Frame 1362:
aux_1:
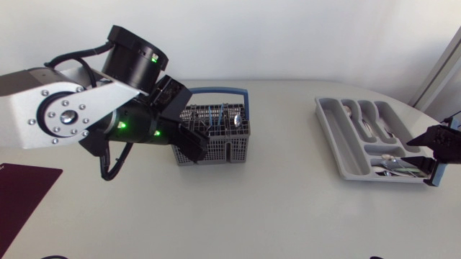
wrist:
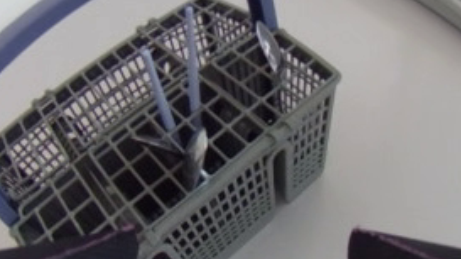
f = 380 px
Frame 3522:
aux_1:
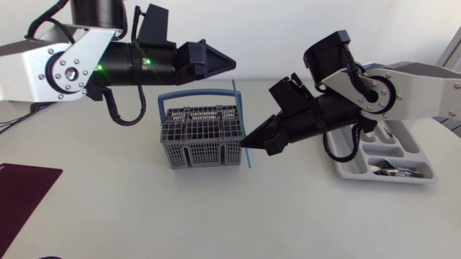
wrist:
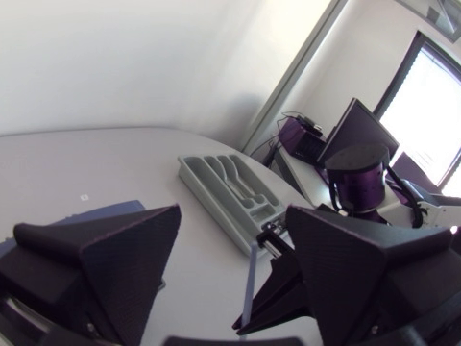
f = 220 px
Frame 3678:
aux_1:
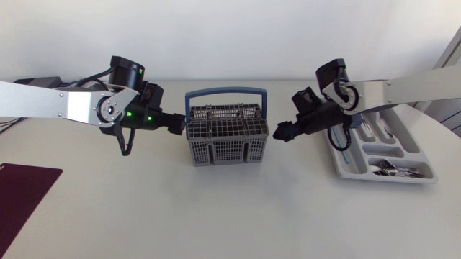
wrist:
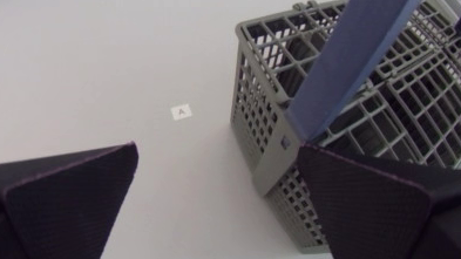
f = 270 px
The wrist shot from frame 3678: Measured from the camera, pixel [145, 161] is 23.2 centimeters away.
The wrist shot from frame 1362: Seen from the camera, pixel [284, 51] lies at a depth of 26.6 centimeters.
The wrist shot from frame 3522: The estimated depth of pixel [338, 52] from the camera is 180.9 centimeters.
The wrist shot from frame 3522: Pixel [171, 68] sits 68.6 centimeters from the camera.
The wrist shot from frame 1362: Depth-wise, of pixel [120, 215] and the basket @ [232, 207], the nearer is pixel [120, 215].
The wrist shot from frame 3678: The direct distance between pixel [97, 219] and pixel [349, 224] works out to 7.7 centimeters.
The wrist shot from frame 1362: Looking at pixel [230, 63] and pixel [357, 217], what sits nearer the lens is pixel [230, 63].
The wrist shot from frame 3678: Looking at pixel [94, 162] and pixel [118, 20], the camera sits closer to pixel [94, 162].
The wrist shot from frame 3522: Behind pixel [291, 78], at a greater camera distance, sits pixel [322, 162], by 36.7 centimeters.
